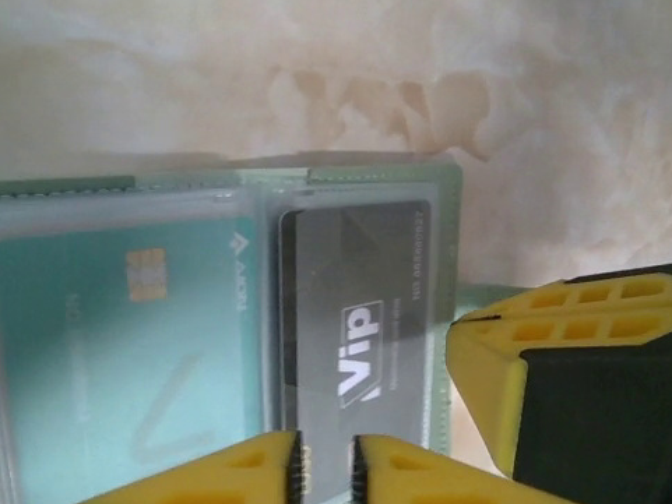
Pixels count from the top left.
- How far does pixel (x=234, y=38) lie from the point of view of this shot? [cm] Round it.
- Approximately 13 centimetres.
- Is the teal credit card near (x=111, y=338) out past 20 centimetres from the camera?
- No
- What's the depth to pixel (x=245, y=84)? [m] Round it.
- 0.13 metres from the camera.
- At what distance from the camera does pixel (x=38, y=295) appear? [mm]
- Maybe 107 millimetres.
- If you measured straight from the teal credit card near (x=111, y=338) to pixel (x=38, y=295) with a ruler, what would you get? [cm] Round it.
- About 2 centimetres apart.
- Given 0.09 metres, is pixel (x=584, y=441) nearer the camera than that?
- No
